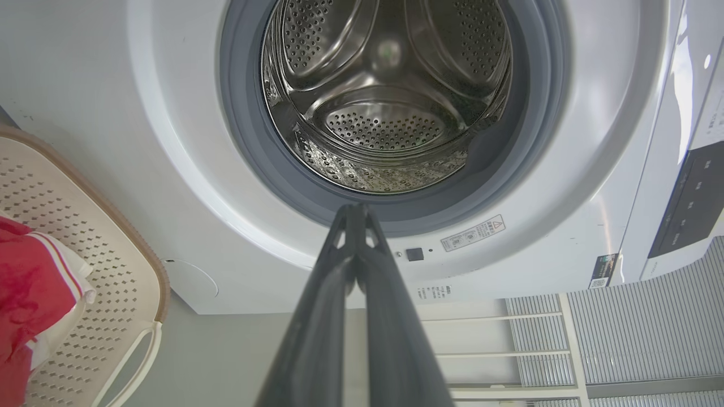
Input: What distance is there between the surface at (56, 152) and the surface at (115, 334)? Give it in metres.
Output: 0.242
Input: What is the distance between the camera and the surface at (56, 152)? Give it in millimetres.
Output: 290
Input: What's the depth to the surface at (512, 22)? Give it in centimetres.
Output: 23.2
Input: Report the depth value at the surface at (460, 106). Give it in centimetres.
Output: 63.3
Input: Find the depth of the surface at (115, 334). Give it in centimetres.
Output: 35.5
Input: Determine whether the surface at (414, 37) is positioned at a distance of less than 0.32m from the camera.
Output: no
